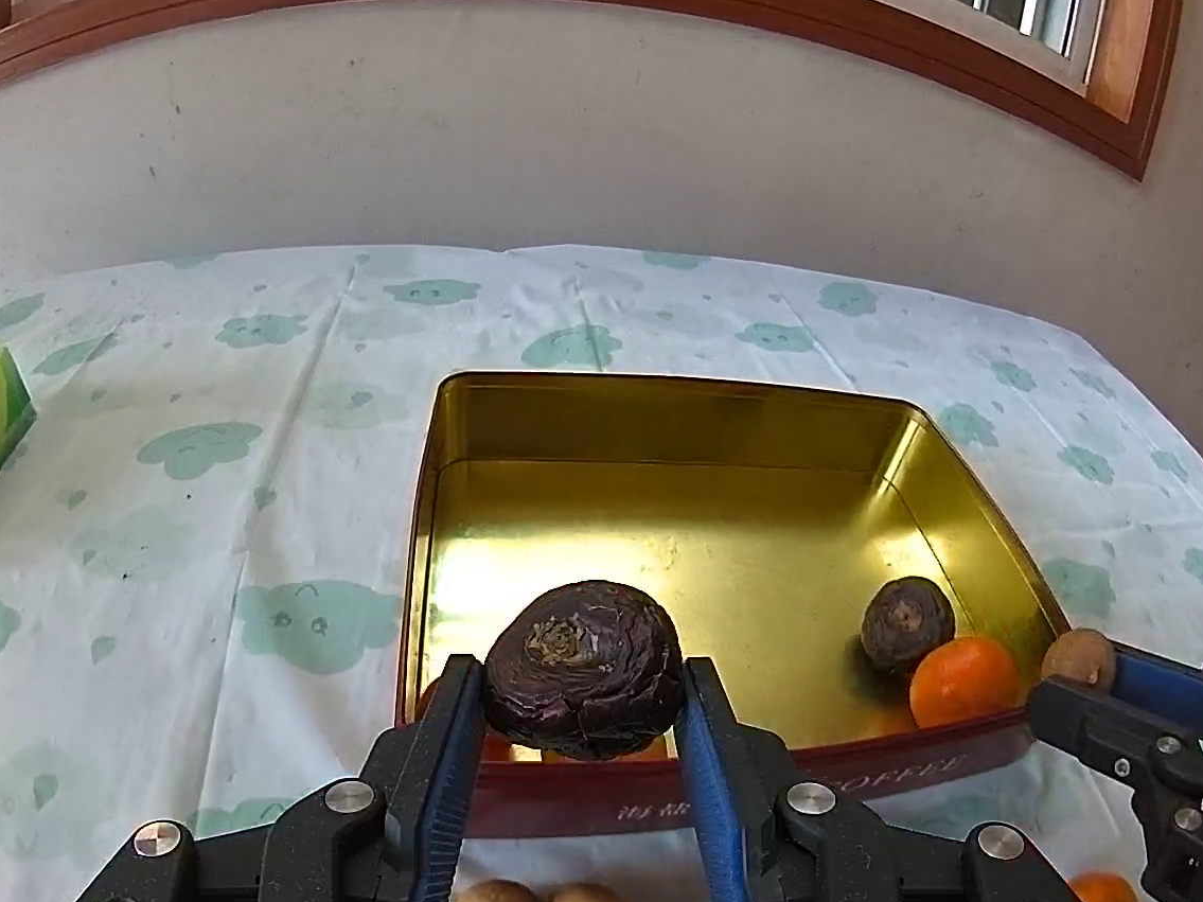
The dark fruit seen at (579, 671) — how wide is it in reality? Use millimeters.
Answer:
34 mm
checking depth order, the tin seen at (976, 517) or the dark fruit seen at (579, 671) nearer the camera?
Answer:
the dark fruit
